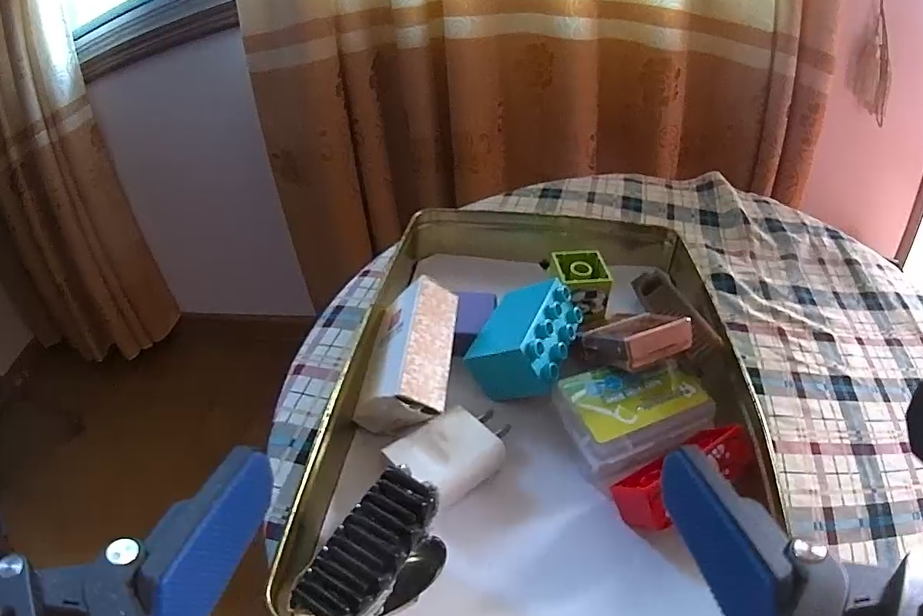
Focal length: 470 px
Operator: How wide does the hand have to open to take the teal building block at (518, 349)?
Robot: It measures about 4.7 cm.
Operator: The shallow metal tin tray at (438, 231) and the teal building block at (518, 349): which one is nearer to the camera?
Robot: Should be the teal building block.
